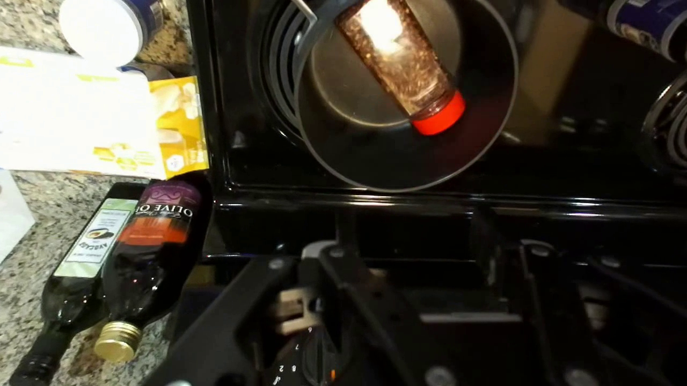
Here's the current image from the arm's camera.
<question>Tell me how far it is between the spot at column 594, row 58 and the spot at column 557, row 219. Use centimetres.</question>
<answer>21.5 cm</answer>
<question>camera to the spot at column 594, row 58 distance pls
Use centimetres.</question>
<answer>44.2 cm</answer>
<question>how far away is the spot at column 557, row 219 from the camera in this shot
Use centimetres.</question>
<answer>54.6 cm</answer>
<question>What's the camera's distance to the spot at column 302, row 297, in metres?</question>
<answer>0.114 m</answer>
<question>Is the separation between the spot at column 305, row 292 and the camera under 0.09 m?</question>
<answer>no</answer>
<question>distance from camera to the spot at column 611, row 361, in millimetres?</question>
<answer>75 mm</answer>
